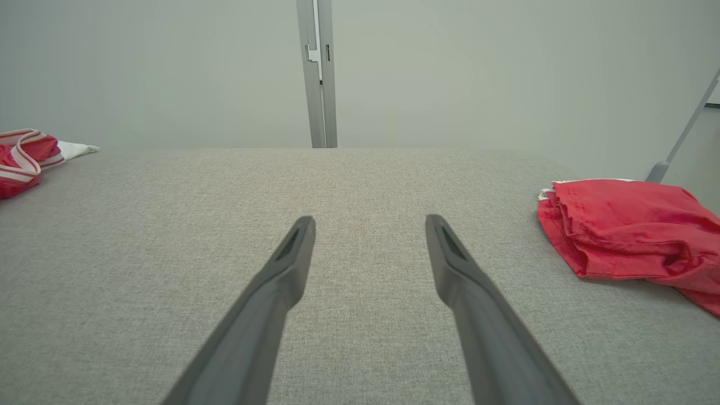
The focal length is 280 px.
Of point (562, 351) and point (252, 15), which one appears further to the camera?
point (252, 15)

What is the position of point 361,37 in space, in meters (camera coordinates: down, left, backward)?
(-0.369, -0.008, -0.623)

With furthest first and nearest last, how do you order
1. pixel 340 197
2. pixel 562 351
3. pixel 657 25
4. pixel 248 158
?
pixel 657 25 > pixel 248 158 > pixel 340 197 > pixel 562 351

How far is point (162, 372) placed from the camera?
172 mm

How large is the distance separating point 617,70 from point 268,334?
3.096 feet

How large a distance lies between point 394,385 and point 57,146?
58.0 cm

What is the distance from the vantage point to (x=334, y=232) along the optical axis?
0.901 feet

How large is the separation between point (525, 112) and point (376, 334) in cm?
73.4

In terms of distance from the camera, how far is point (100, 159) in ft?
1.42

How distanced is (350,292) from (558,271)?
7.44 inches

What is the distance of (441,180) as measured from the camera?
0.37 meters

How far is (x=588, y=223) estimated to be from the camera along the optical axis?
0.24 metres

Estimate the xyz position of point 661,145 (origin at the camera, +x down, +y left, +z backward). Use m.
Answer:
(-0.158, -0.872, -0.756)

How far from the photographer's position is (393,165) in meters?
0.41

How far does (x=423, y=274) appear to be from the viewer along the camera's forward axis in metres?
0.24

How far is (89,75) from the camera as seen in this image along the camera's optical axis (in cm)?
65.1

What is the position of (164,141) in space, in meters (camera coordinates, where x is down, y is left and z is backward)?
(-0.161, 0.527, -0.742)

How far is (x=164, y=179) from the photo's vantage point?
1.186ft

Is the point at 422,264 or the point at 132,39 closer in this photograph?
the point at 422,264

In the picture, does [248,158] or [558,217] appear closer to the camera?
[558,217]

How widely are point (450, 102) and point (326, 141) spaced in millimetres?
337

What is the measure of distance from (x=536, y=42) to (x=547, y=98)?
5.53 inches

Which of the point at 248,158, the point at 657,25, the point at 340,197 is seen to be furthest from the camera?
the point at 657,25
